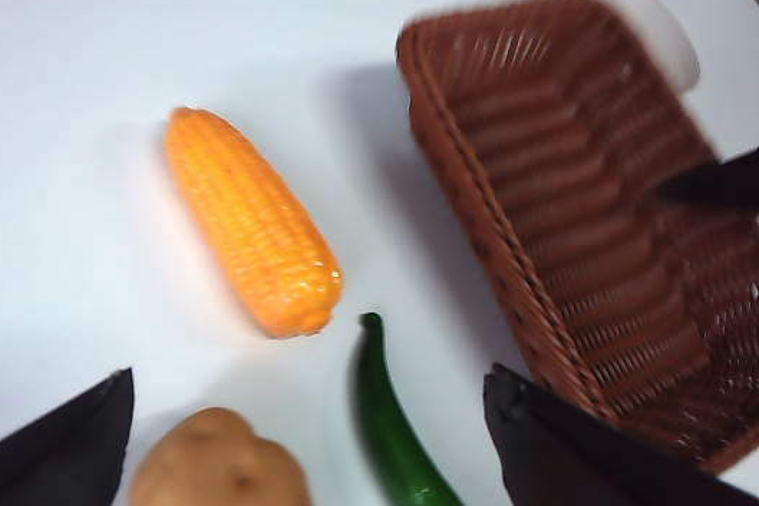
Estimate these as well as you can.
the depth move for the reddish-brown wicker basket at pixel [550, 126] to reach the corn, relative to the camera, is closer
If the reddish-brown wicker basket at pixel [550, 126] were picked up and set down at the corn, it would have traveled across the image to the left.
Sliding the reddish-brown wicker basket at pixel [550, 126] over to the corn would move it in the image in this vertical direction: down.
